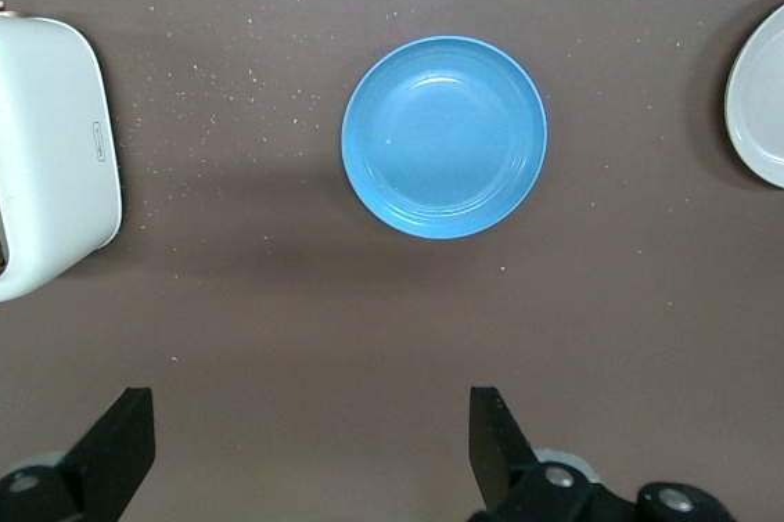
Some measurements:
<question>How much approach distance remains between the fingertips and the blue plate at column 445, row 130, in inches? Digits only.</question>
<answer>14.9</answer>
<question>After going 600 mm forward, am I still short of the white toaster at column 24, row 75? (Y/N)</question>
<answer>N</answer>
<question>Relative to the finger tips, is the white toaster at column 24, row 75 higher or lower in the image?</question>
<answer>higher</answer>
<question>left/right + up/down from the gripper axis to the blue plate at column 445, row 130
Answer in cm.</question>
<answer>10.8 to the right and 9.4 up</answer>
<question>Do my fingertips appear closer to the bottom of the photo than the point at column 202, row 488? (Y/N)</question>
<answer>N</answer>
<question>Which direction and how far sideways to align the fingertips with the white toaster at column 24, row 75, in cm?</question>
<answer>23.2 to the left</answer>
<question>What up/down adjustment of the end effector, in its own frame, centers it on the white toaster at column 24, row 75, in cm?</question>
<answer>13.1 up</answer>
